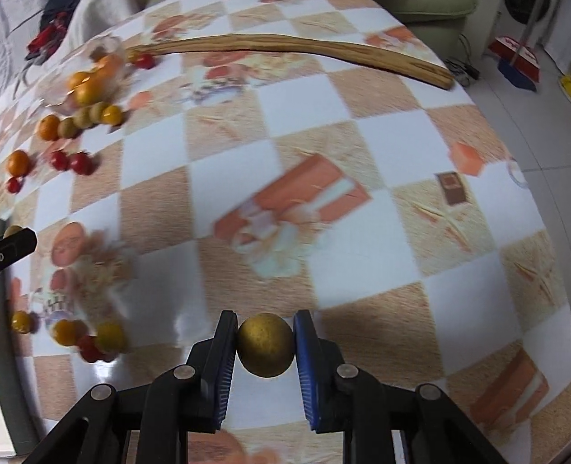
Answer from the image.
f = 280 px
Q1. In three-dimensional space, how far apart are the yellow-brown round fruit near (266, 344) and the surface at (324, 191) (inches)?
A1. 4.4 inches

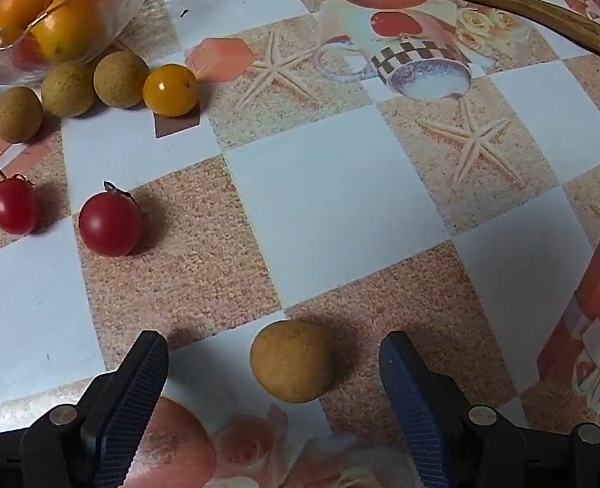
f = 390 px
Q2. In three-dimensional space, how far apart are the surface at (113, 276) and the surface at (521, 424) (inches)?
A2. 6.3 inches

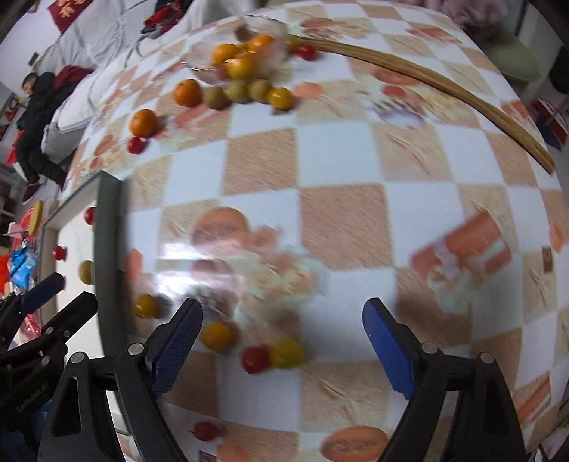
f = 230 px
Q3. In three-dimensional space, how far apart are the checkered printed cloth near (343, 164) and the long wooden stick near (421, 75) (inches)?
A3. 6.1 inches

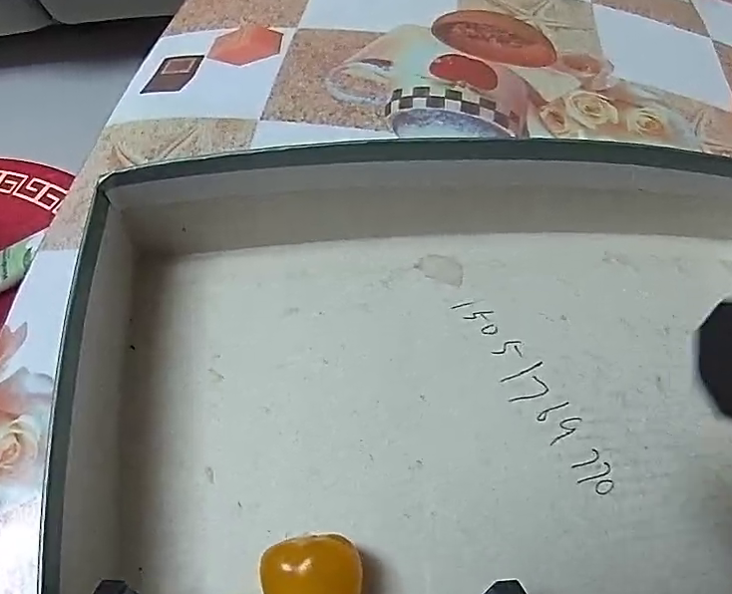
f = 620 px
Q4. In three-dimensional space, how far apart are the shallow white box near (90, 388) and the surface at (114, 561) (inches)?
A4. 1.6 inches

